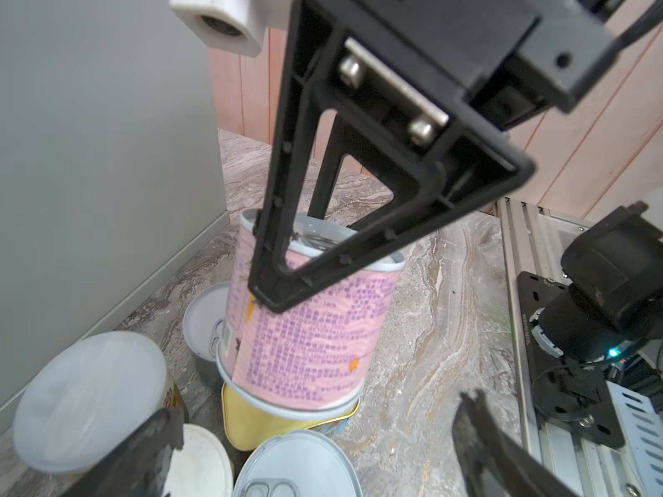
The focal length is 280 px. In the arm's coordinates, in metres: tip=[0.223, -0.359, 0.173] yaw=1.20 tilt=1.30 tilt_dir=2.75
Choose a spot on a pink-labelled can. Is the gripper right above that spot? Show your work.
Pink-labelled can: at (301, 331)
Where the gripper would land: (298, 494)
Error right in the image ≈ -0.004 m
Error up in the image ≈ 0.024 m
Image right, in the arm's axes = (cos(yaw), sin(yaw)) = (cos(1.20), sin(1.20)) = (0.362, 0.932)
Image up, in the arm's axes = (-sin(yaw), cos(yaw)) = (-0.932, 0.362)
Move = error right * image right + error up * image up = -0.004 * (0.362, 0.932) + 0.024 * (-0.932, 0.362) = (-0.024, 0.005) m
New position = tip + move = (0.223, -0.359) + (-0.024, 0.005) = (0.199, -0.354) m
Length of the move = sqrt((-0.024)^2 + 0.005^2) = 0.025 m
Lined up (within 0.02 m)? 0.025 >= 0.02, so no
